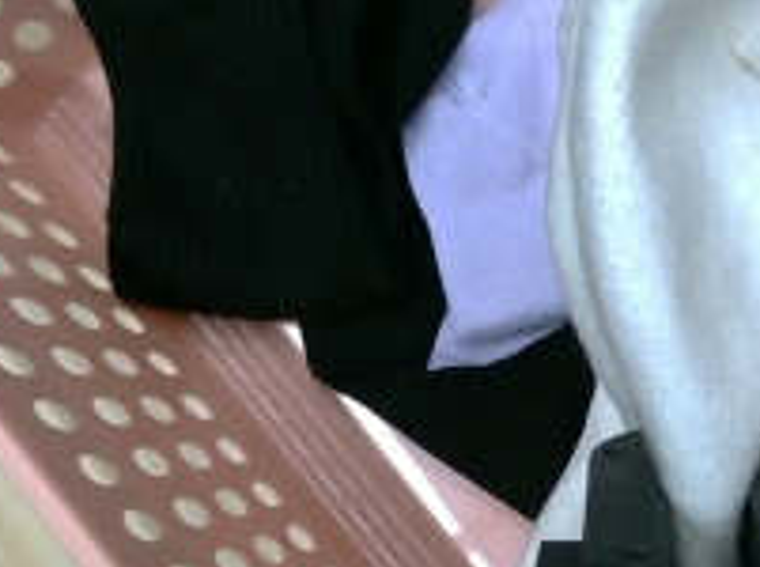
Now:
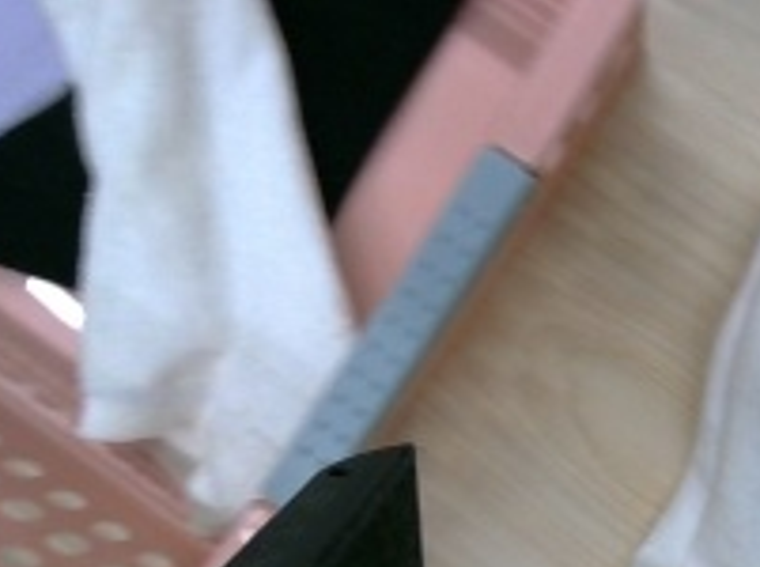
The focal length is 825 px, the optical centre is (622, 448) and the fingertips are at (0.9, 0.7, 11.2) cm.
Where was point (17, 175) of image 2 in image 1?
[508, 402]
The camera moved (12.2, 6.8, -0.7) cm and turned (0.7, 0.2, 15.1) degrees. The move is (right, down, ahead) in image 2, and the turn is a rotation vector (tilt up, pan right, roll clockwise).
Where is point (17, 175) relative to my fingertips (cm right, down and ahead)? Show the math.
In image 1: (508, 402)
Lens distortion: small
Corrected for the turn = (508, 402) rotated by (-0.7, -0.2, -15.1) degrees = (498, 444)
Parallax in x = 498 - 17 = 481 px
Pixels from centre = 498 - 622 = -124 px
Depth = (focal length · move right - pixels from centre · move ahead) / parallax = (825 · 12.2 - (-124) · (-0.7)) / 481 = (10065 - 86.8) / 481 = 9978.2 / 481 = 20.7 cm
Right of the camera ≈ -15.3 cm
Down from the camera ≈ -7.0 cm
Offset = (right, down, depth) - fingertips = (-15.3, -7.0, 20.7) - (0.9, 0.7, 11.2) = (-16.2, -7.7, 9.5) cm
Would the fingertips close on that exact spot? no
